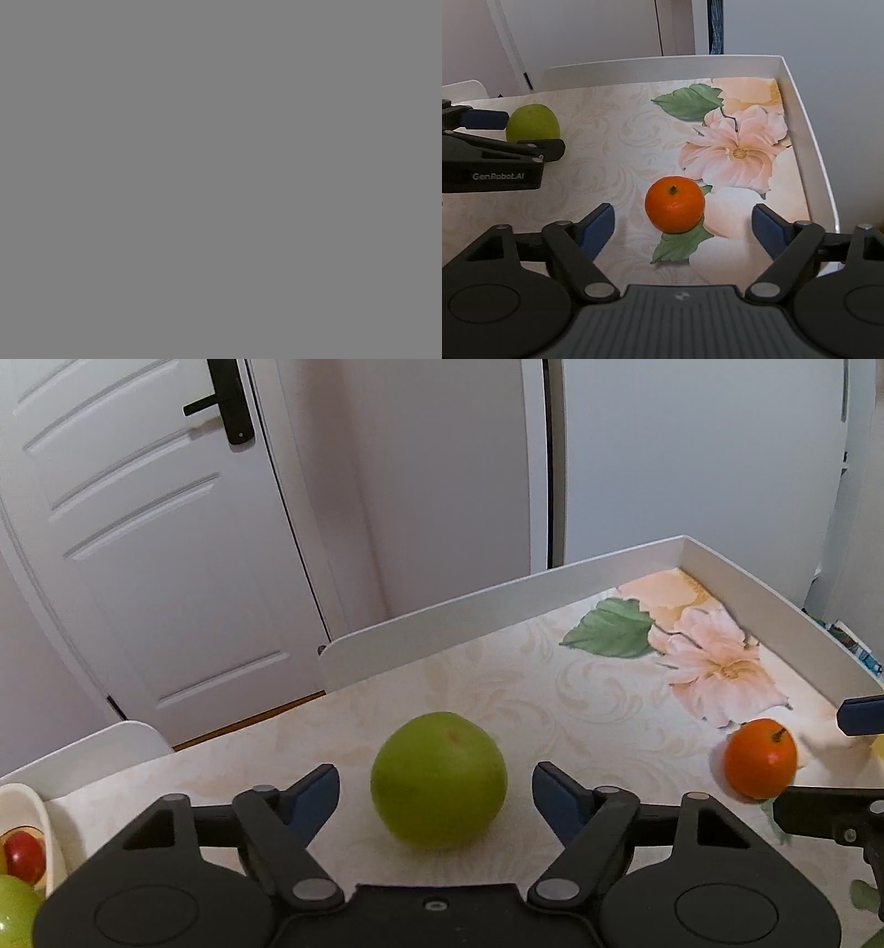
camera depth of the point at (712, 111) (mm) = 260
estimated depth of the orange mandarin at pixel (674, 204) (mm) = 174
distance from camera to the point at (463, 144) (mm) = 138
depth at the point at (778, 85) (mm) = 258
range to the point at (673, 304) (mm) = 56
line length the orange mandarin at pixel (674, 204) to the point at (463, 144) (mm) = 136
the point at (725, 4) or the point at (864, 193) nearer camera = point at (725, 4)
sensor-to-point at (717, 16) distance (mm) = 289
